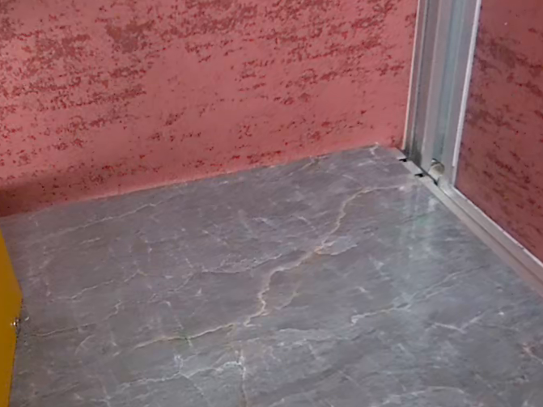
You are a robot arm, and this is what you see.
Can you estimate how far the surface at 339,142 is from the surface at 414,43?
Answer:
Approx. 9.3 cm.
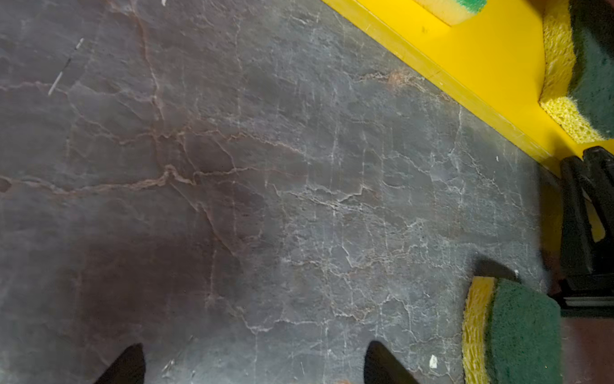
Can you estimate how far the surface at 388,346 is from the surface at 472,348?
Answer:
Approx. 6.5 cm.
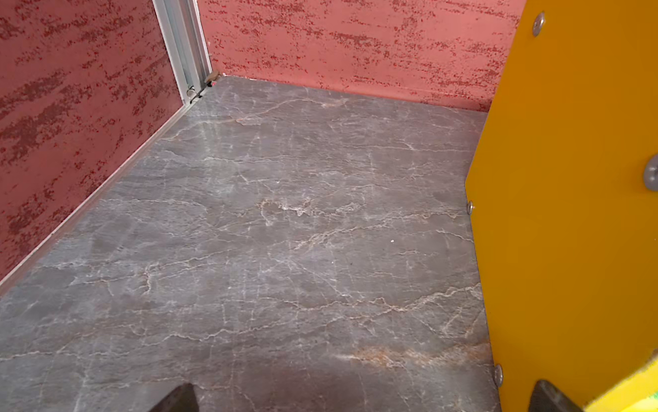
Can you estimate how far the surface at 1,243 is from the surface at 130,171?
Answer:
Approx. 10.4 cm.
